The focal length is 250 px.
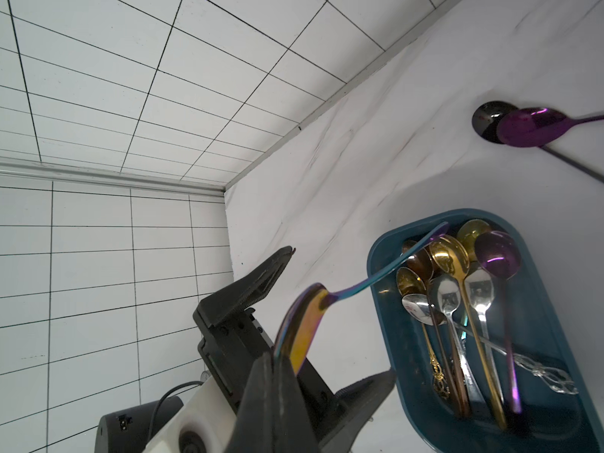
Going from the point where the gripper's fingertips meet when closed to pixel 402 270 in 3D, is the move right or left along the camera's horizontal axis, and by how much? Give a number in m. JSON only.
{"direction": "right", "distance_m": 0.152}

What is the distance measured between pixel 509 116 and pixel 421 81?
0.424ft

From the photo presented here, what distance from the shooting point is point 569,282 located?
28.8cm

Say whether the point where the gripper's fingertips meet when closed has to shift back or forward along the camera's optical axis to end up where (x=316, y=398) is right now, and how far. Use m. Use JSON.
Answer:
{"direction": "forward", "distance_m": 0.087}

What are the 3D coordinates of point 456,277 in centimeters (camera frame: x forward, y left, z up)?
(34.2, -18.9, -5.9)

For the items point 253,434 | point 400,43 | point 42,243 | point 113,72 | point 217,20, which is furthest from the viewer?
point 42,243

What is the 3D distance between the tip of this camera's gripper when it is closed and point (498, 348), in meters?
0.329

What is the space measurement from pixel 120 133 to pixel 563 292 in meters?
0.710

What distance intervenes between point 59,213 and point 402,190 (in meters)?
0.743

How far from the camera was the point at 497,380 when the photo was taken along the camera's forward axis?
320 mm

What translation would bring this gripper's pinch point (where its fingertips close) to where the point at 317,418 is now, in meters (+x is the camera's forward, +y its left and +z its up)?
(0.080, -0.021, -0.071)

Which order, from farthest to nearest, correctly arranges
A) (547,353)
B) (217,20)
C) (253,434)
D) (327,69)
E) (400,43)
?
(327,69), (400,43), (217,20), (547,353), (253,434)

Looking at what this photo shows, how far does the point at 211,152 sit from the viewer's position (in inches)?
24.37

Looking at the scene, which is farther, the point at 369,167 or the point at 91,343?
the point at 91,343

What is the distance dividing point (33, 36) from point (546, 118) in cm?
59.3

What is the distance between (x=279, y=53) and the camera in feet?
1.291

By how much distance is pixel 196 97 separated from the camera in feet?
1.438

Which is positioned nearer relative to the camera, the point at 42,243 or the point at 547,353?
the point at 547,353

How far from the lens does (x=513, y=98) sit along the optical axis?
12.56 inches

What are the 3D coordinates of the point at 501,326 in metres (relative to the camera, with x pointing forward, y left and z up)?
(0.321, -0.226, -0.107)

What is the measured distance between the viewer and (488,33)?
1.097ft

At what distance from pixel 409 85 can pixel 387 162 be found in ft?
0.349

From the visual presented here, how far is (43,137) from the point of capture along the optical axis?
0.442 meters

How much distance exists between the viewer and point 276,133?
59.9 centimetres

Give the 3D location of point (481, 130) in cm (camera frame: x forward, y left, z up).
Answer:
(32.3, -20.6, 10.5)

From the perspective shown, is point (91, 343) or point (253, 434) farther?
point (91, 343)

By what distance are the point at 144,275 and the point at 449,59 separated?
75.4cm
